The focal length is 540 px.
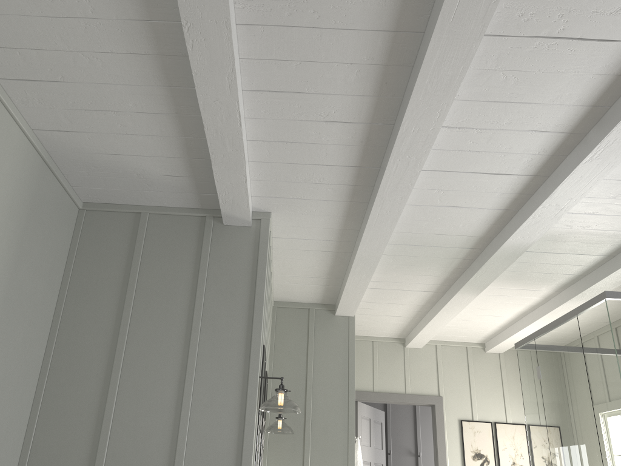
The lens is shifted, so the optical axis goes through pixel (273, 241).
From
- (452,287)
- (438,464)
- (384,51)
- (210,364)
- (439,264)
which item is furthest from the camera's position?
(438,464)

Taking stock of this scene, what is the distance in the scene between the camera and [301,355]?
470 cm

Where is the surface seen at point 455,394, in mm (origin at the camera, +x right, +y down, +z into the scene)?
(1883, 1579, 5546)

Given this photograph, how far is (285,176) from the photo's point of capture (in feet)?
9.46

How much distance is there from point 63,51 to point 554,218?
2.56 meters

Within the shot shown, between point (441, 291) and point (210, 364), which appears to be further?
point (441, 291)

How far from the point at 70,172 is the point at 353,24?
1.82m

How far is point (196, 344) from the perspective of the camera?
2.95 m

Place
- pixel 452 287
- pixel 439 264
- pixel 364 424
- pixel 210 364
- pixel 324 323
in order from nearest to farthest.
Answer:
1. pixel 210 364
2. pixel 439 264
3. pixel 452 287
4. pixel 324 323
5. pixel 364 424

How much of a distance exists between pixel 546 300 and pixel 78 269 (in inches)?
142

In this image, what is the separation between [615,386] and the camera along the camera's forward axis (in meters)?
2.83

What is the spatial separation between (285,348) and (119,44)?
3231 mm

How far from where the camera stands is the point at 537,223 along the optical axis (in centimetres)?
298

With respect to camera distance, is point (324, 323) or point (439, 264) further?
point (324, 323)

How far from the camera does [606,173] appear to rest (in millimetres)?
2487

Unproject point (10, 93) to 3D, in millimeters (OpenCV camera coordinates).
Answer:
(-1167, -657, 2386)

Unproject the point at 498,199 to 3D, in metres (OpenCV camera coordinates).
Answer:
(1.25, -0.23, 2.95)

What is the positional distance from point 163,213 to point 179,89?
114 cm

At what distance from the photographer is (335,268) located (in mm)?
4049

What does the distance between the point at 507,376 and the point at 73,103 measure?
199 inches

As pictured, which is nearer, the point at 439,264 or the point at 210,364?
the point at 210,364

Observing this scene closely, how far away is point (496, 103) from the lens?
2237mm

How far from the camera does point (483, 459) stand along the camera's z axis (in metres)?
5.27
